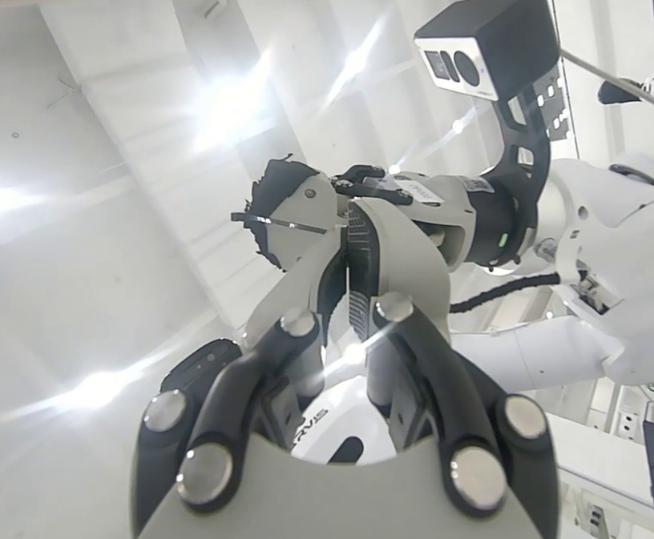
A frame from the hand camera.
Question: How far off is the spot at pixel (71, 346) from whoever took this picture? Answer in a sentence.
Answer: The camera is separated from the spot at pixel (71, 346) by 246.6 cm.

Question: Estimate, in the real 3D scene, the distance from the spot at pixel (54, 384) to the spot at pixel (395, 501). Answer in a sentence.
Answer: The vector from the spot at pixel (54, 384) to the spot at pixel (395, 501) has a length of 296.3 cm.

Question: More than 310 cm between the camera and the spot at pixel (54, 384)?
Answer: No

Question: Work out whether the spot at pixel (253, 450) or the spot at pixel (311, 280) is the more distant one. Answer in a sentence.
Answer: Out of the spot at pixel (253, 450) and the spot at pixel (311, 280), the one further from the camera is the spot at pixel (311, 280).

